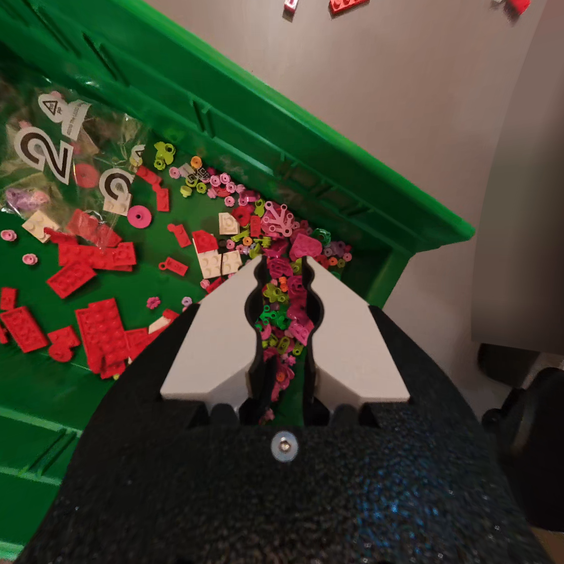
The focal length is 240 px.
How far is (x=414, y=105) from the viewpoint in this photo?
196mm

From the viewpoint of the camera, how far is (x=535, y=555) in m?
0.040

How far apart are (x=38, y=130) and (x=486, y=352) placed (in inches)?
15.72

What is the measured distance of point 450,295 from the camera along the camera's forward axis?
0.754 feet

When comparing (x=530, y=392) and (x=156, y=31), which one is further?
(x=530, y=392)

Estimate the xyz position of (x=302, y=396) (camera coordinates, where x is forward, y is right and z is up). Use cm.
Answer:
(17.9, 1.6, -8.6)

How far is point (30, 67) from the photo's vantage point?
0.153 m

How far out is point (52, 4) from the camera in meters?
0.090

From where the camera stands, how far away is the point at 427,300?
0.227m

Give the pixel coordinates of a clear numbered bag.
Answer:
(58, 171)

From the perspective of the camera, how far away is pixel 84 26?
0.093 m

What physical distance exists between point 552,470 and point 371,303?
173 millimetres

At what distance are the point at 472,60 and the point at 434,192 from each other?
0.108 m

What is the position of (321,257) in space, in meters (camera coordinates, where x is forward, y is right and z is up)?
(0.197, 0.033, 0.020)

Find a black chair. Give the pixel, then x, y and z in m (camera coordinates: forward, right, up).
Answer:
[525,427], at (0.154, 0.159, -0.095)

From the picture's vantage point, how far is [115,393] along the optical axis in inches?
2.48

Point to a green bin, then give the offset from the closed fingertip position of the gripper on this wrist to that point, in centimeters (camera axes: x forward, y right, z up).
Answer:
[274,134], offset (-4.8, -0.3, 5.0)

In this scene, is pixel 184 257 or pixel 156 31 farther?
pixel 184 257

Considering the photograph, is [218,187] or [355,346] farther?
[218,187]

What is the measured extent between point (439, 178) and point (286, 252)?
15.2 centimetres
